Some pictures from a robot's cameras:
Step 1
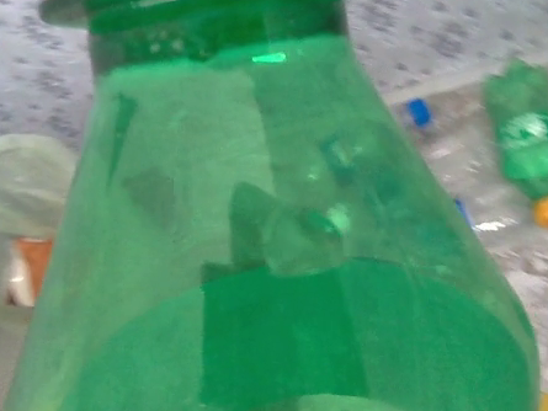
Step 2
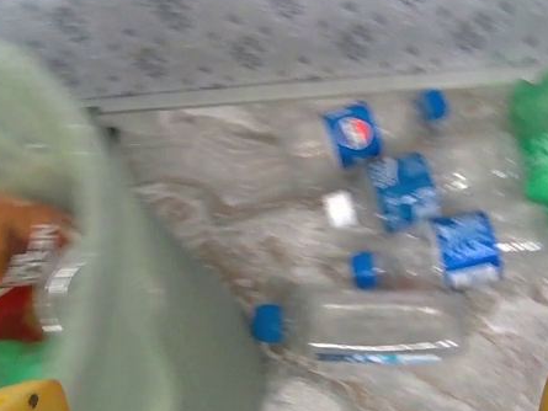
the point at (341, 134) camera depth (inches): 16.7
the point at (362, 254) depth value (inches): 15.5
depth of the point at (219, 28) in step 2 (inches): 19.7
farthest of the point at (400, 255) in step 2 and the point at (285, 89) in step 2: point at (285, 89) in step 2
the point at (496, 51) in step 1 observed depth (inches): 20.6
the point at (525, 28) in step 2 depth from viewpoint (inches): 17.9
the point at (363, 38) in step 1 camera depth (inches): 20.6
